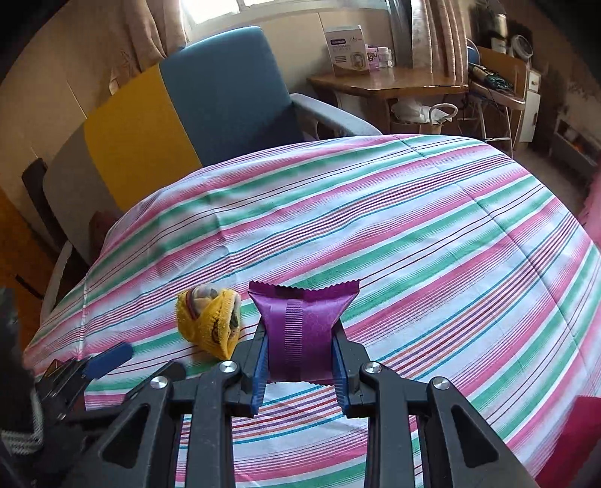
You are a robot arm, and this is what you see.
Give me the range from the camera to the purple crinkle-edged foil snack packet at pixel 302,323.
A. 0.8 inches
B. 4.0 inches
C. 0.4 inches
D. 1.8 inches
B. 4.0 inches
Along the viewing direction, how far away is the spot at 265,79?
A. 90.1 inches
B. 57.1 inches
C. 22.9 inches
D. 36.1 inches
C. 22.9 inches
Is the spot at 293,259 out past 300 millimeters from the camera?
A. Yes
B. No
B. No
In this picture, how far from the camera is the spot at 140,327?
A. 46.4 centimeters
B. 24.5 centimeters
B. 24.5 centimeters
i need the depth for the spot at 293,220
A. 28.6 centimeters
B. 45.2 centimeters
A. 28.6 centimeters
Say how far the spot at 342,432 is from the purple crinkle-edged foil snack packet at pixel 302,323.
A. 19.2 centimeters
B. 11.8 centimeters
B. 11.8 centimeters
